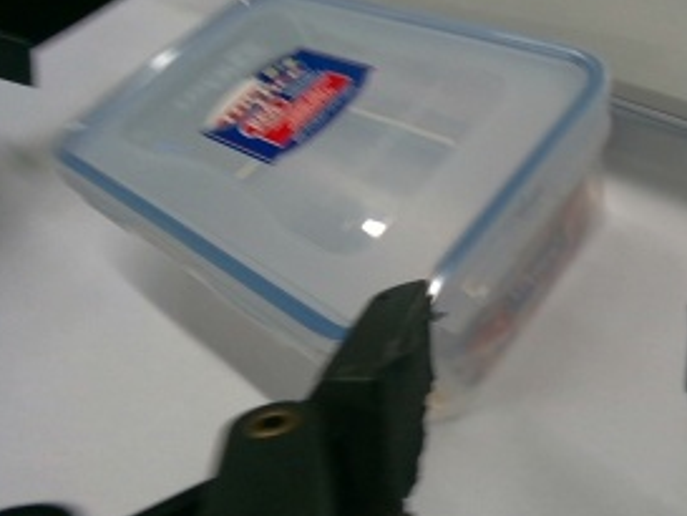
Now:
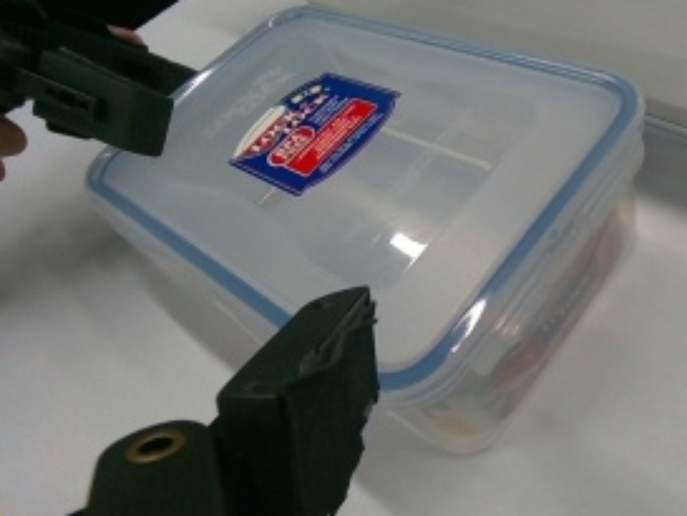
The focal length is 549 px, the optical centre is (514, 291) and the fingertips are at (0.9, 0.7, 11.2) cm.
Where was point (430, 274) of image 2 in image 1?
[403, 237]
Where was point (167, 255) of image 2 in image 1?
[140, 224]
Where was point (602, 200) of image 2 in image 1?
[569, 169]
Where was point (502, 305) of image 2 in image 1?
[469, 267]
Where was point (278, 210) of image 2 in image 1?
[250, 179]
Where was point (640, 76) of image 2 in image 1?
[611, 60]
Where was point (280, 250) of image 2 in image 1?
[253, 217]
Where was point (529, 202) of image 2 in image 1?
[498, 170]
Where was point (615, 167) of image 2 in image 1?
[581, 139]
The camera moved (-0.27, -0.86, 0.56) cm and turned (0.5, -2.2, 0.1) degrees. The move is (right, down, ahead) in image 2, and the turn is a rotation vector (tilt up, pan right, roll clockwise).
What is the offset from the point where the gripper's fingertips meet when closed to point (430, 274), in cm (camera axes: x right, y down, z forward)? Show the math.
In image 1: (403, 237)
Lens distortion: small
With the camera's turn undone = (403, 237) rotated by (-0.5, 2.2, -0.1) degrees = (425, 242)
Shift in y = 242 - 274 = -32 px
Pixels from centre = 242 - 291 = -49 px
Depth = (focal length * move down - pixels from centre * move ahead) / shift = (549 * (-0.86) - (-49) * 0.56) / (-32) = (-472.14 - (-27.44)) / (-32) = -444.7 / (-32) = 13.9 cm
Right of the camera = (x - centre x) * depth / focal length = (430 - 514) * 13.9 / 549 = -2.1 cm
Down from the camera = (y - centre y) * depth / focal length = (274 - 291) * 13.9 / 549 = -0.4 cm
Offset = (right, down, depth) - fingertips = (-2.1, -0.4, 13.9) - (0.9, 0.7, 11.2) = (-3.0, -1.1, 2.7) cm
Between the fingers? no
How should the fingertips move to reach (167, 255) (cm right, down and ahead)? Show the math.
In image 1: (140, 224)
Lens distortion: small
With the camera's turn undone = (140, 224) rotated by (-0.5, 2.2, -0.1) degrees = (170, 231)
Shift in y = 231 - 255 = -24 px
Pixels from centre = 231 - 291 = -60 px
Depth = (focal length * move down - pixels from centre * move ahead) / shift = (549 * (-0.86) - (-60) * 0.56) / (-24) = (-472.14 - (-33.6)) / (-24) = -438.54 / (-24) = 18.3 cm
Right of the camera = (x - centre x) * depth / focal length = (167 - 514) * 18.3 / 549 = -11.6 cm
Down from the camera = (y - centre y) * depth / focal length = (255 - 291) * 18.3 / 549 = -1.2 cm
Offset = (right, down, depth) - fingertips = (-11.6, -1.2, 18.3) - (0.9, 0.7, 11.2) = (-12.5, -1.9, 7.1) cm
Between the fingers? no
